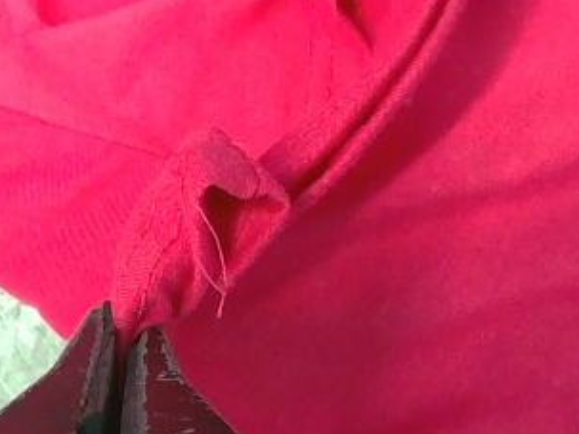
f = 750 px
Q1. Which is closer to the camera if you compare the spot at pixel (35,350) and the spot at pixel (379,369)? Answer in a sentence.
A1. In this photo, of the spot at pixel (35,350) and the spot at pixel (379,369), the one closer to the camera is the spot at pixel (379,369).

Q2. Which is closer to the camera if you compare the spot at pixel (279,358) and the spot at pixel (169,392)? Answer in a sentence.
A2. In this photo, of the spot at pixel (279,358) and the spot at pixel (169,392), the one closer to the camera is the spot at pixel (169,392).

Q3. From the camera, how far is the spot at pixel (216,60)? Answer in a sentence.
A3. The spot at pixel (216,60) lies at roughly 22.8 centimeters from the camera.

